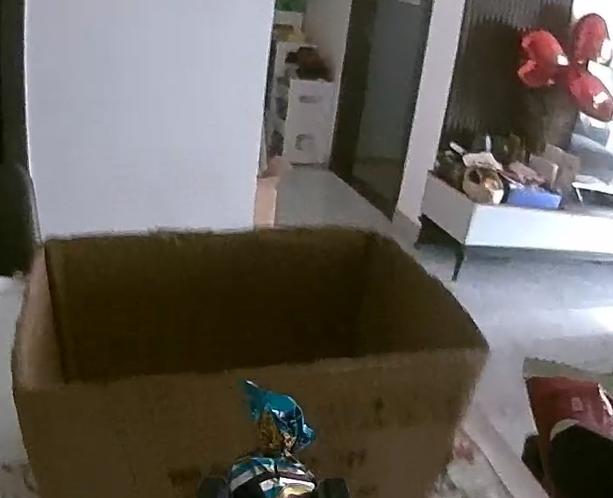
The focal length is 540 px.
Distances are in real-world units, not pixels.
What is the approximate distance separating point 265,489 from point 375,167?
3.234 metres

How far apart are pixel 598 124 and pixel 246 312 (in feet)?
9.637

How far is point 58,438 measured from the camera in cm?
20.3

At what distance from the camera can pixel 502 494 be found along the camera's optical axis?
35.9 centimetres

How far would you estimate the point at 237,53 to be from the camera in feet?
4.219

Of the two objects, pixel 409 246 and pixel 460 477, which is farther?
pixel 409 246

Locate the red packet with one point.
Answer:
(567, 411)

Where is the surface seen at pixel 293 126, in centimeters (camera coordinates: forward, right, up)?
(355.2, -8.0, 82.2)

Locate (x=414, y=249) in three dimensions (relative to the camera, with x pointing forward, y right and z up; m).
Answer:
(2.568, 0.517, 0.007)

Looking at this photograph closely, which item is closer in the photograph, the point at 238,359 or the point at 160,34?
the point at 238,359

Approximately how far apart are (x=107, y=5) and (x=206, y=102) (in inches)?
13.92

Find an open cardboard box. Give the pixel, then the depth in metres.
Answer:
(245, 340), 0.382 metres

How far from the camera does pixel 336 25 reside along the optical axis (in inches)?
136.09

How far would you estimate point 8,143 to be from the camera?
3.798 ft

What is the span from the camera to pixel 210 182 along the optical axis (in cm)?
141.2

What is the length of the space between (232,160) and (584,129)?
212.3 cm

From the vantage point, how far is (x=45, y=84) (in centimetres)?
113.7

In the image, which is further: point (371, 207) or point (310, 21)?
point (310, 21)

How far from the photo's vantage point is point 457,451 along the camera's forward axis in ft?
1.307
